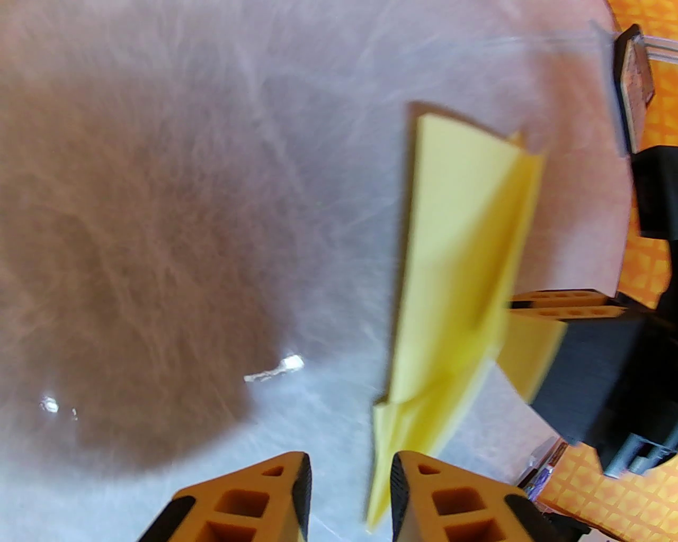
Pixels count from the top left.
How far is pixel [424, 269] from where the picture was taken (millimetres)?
126 millimetres

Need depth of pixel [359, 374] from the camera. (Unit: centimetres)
12.3 centimetres

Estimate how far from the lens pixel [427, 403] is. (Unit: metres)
0.151 metres

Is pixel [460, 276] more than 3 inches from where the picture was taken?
yes

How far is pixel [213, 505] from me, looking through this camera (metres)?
0.059 metres

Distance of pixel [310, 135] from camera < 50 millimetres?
no

